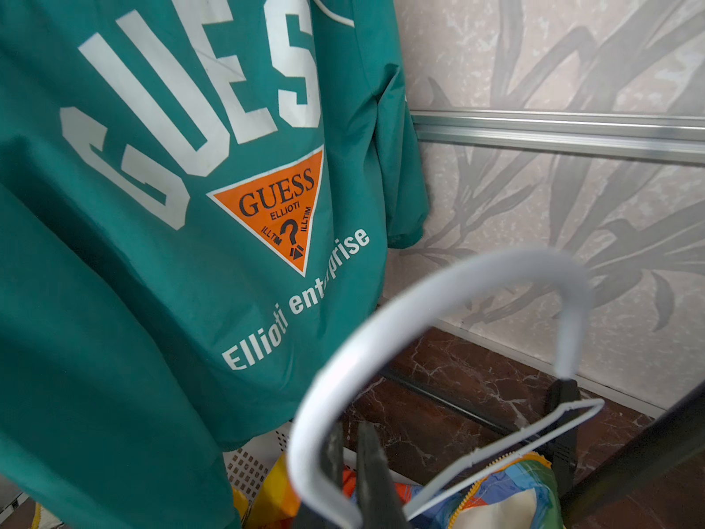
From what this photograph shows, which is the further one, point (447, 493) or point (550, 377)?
point (550, 377)

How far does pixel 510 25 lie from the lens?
314mm

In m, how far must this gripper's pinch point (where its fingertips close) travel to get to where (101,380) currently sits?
0.145

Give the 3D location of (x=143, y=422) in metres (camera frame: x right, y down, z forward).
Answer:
(-0.127, 0.090, 0.177)

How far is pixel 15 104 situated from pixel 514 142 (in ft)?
1.305

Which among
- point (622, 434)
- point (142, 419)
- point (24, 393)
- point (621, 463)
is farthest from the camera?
point (622, 434)

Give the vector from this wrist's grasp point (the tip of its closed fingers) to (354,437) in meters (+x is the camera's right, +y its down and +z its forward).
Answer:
(0.004, 0.219, 0.402)

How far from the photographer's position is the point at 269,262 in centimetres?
25.2

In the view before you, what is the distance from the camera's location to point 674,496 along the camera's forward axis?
1.285 ft

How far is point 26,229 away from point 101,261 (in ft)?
0.117

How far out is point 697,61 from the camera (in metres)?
0.262

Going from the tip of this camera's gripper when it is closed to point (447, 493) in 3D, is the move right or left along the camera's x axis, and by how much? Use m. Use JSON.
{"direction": "right", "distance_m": 0.097}

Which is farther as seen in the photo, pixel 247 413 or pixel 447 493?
pixel 447 493

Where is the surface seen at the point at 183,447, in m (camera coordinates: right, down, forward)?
(-0.117, 0.118, 0.202)

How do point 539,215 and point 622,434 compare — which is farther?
point 622,434

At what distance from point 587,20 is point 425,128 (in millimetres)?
174

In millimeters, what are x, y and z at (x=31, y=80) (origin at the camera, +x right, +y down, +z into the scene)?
(-144, -77, 130)

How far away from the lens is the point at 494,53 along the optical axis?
33.4 centimetres

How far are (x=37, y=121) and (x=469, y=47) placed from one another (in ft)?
1.274

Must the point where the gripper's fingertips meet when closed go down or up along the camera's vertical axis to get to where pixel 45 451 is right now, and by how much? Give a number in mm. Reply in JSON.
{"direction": "down", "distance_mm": 28}

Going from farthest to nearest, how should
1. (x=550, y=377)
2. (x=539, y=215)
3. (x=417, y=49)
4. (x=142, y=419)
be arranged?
1. (x=550, y=377)
2. (x=539, y=215)
3. (x=417, y=49)
4. (x=142, y=419)

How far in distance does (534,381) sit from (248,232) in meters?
0.531

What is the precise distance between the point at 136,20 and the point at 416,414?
1.807 feet

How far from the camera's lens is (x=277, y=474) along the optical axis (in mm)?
398

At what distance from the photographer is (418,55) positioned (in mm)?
376

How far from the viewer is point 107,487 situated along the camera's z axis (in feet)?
0.494

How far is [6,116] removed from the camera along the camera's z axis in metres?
0.117
